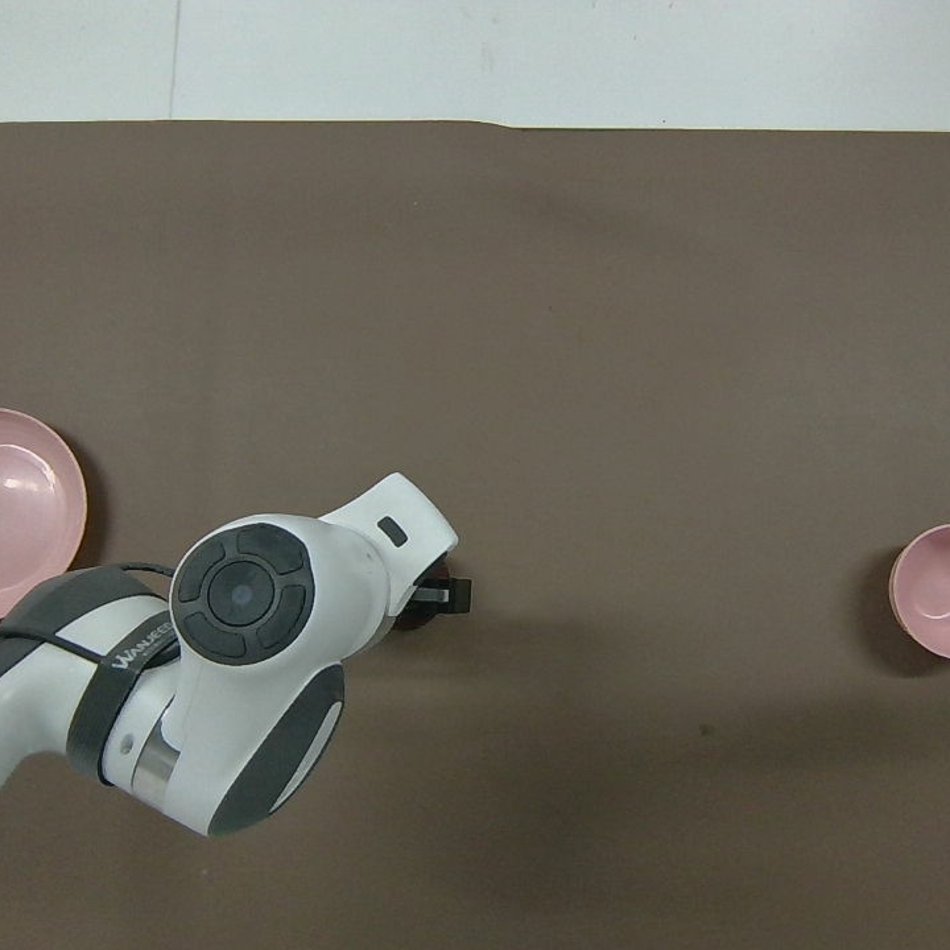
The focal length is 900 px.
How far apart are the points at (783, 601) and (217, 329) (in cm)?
61.3
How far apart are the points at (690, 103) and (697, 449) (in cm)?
36.4
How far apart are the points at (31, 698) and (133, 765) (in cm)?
6.3
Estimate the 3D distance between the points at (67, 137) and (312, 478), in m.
0.440
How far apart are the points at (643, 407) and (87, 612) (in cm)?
54.4
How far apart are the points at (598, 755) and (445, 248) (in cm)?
52.0
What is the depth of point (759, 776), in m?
0.847
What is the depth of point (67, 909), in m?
0.810
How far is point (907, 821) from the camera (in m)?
0.842
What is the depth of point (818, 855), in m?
0.836
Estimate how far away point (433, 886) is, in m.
0.824
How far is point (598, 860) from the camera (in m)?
0.831
